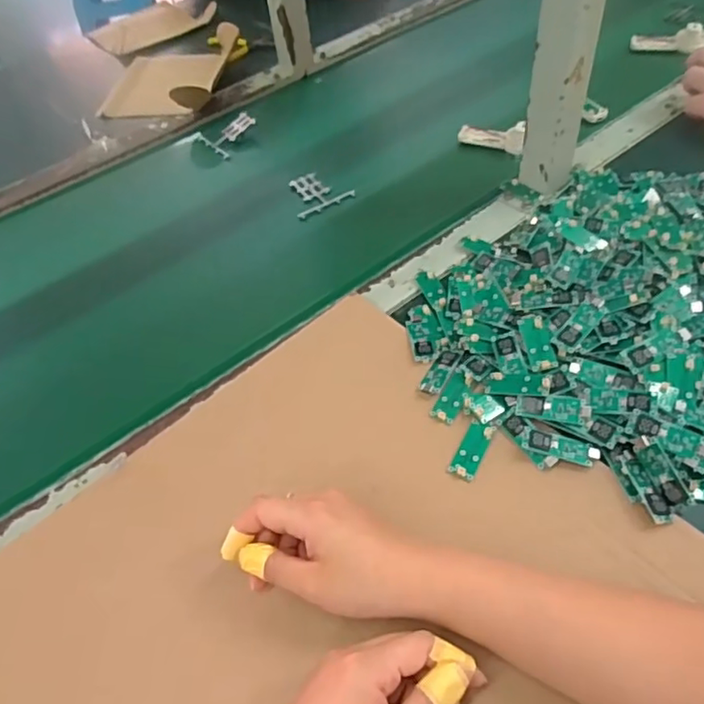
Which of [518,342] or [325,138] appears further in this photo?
[325,138]

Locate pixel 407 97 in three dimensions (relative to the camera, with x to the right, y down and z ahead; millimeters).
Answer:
(77, -345, 799)

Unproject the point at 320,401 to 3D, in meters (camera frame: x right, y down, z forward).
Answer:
(-0.025, 0.040, 0.471)

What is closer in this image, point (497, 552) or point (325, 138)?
point (497, 552)

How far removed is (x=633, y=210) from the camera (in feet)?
1.749

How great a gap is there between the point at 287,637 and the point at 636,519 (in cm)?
23.8

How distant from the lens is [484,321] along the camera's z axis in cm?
48.5

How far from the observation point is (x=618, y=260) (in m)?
0.491

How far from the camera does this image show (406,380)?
47.1cm

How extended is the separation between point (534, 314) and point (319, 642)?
0.291m

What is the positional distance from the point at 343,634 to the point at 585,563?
0.160 m

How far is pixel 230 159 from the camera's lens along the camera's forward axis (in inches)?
28.81

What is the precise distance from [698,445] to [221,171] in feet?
1.950

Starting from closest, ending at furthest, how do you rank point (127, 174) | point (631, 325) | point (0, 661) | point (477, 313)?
point (0, 661) < point (631, 325) < point (477, 313) < point (127, 174)

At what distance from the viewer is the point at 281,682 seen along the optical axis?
344 millimetres

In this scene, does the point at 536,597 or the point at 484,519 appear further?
the point at 484,519

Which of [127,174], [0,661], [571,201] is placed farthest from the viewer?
[127,174]

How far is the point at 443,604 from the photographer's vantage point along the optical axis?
0.322 metres

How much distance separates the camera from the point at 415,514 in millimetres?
400

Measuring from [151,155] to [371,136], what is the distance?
0.909 feet

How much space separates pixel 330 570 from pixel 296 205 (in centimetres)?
43.4

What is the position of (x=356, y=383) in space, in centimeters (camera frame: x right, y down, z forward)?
(0.4, 2.6, 47.7)

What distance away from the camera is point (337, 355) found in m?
0.497
